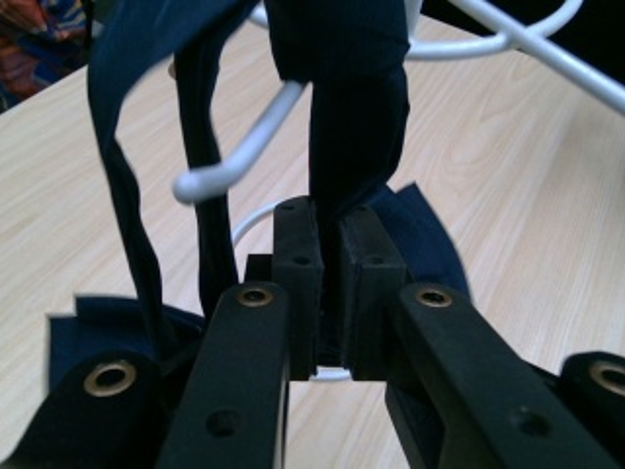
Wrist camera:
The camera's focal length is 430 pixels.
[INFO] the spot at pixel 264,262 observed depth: 10 centimeters
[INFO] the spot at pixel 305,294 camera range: 9 centimeters
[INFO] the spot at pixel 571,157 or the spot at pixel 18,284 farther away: the spot at pixel 571,157
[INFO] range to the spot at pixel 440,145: 38 centimeters
